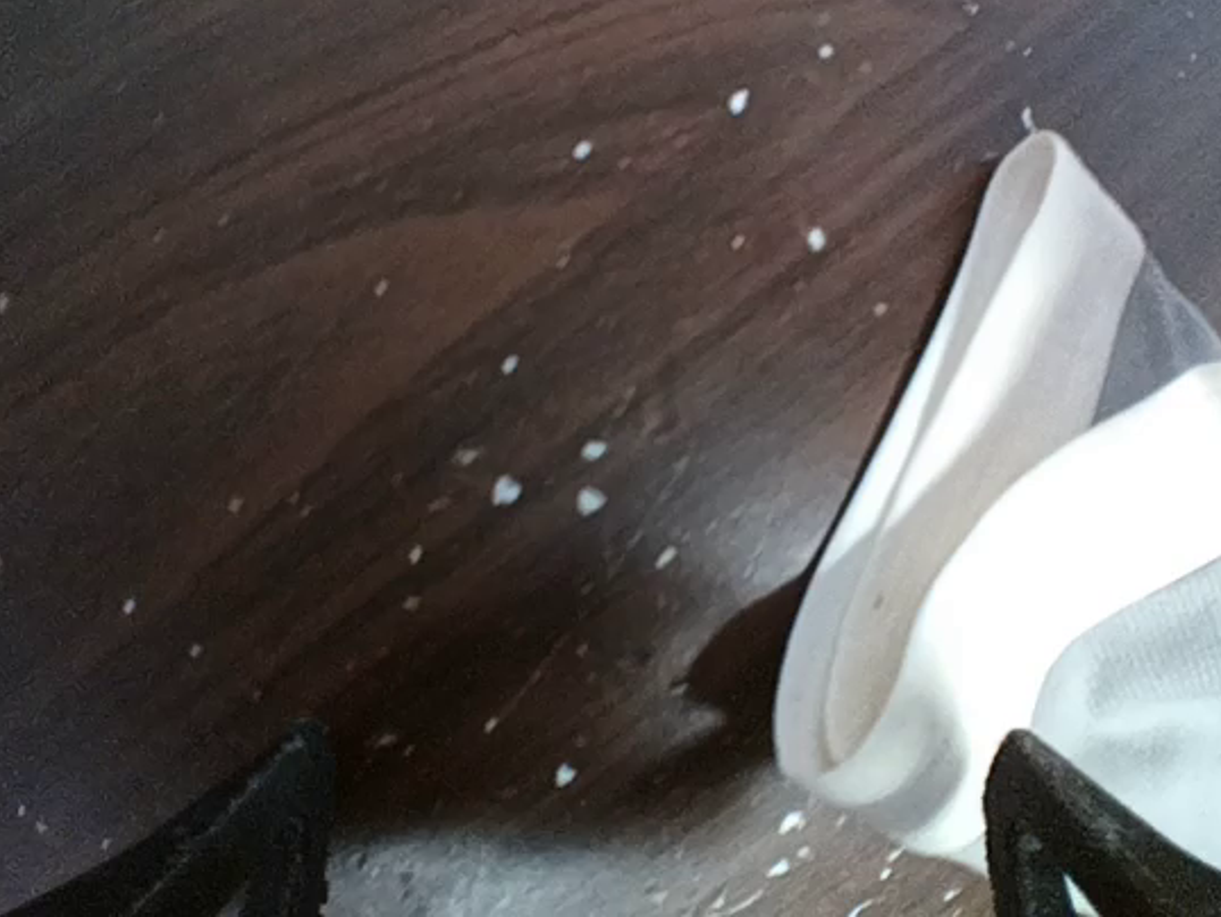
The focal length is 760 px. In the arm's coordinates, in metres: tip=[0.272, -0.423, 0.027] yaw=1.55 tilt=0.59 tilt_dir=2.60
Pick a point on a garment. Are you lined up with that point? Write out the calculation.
Garment: pixel (1088, 552)
Spot straight below the gripper: (622, 741)
Error right in the picture ≈ 0.084 m
Error up in the picture ≈ 0.025 m
Picture right, in the arm's axes = (cos(yaw), sin(yaw)) = (cos(1.55), sin(1.55)) = (0.021, 1.000)
Picture up, in the arm's axes = (-sin(yaw), cos(yaw)) = (-1.000, 0.021)
Move = error right × picture right + error up × picture up = 0.084 × (0.021, 1.000) + 0.025 × (-1.000, 0.021) = (-0.023, 0.085) m
Goal = tip + move = (0.272, -0.423) + (-0.023, 0.085) = (0.249, -0.338) m
Distance to move = √((-0.023)² + 0.085²) = 0.088 m
Lined up (within 0.02 m)? 0.088 ≥ 0.02, so no
